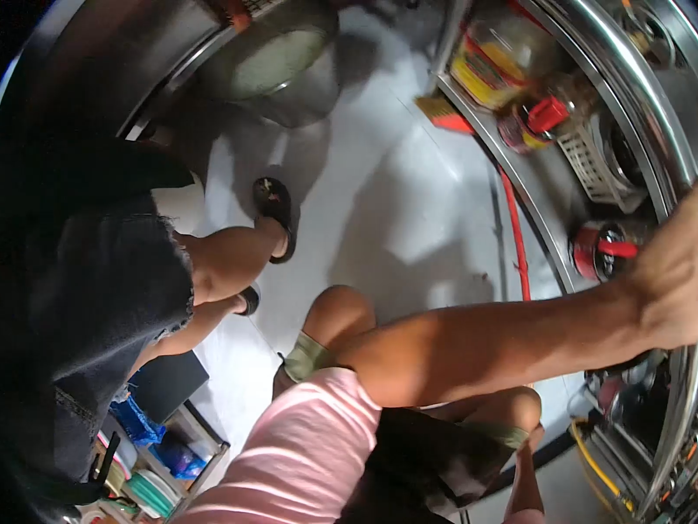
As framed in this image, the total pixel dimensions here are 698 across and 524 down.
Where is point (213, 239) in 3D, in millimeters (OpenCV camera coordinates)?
(-237, -41, 424)

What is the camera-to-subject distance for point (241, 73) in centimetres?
54.8

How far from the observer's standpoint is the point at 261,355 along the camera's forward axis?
83.1cm

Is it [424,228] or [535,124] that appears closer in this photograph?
[535,124]

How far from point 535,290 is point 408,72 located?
772mm

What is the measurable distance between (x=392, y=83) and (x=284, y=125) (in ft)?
1.147

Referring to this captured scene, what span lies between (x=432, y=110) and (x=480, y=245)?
40.9cm

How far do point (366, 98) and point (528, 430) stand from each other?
36.03 inches

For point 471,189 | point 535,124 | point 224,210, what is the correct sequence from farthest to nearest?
point 224,210 → point 471,189 → point 535,124

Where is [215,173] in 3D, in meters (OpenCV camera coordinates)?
(-0.447, -0.295, 0.779)

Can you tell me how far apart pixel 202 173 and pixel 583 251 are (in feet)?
3.640

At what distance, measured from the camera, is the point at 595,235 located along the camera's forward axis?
377 mm

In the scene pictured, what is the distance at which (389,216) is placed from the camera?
2.410 feet

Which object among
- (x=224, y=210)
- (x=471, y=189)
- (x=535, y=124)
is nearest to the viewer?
(x=535, y=124)

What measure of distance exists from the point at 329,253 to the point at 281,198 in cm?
20.9

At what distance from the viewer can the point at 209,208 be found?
2.619 ft

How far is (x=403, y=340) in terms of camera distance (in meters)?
0.187

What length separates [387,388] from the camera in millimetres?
185

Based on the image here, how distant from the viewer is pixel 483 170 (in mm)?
672

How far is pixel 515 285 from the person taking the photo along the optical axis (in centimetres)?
70.8

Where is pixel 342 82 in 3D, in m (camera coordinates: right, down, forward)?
(-0.030, -0.544, 0.682)

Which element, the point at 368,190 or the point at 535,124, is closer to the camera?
the point at 535,124
